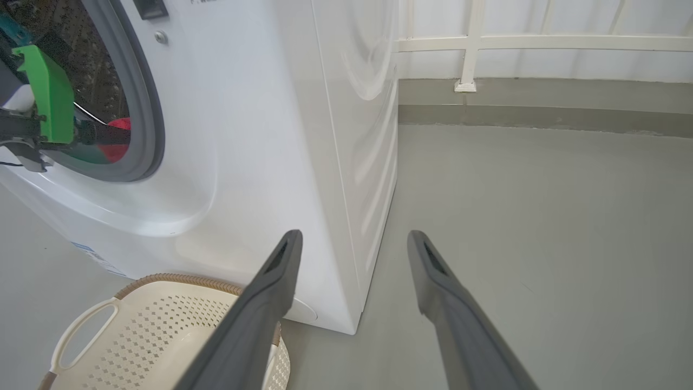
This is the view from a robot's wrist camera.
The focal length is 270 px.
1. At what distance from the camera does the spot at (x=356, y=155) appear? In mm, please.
Roughly 300 millimetres from the viewpoint.
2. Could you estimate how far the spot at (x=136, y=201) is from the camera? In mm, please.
Approximately 348 millimetres.
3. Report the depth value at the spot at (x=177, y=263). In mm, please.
Estimated at 405 millimetres.
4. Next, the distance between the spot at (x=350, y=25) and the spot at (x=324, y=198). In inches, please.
Straight line: 6.1 inches.
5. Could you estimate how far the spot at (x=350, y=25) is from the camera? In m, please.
Roughly 0.232 metres from the viewpoint.
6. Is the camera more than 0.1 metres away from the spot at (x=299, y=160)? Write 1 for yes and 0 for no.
1
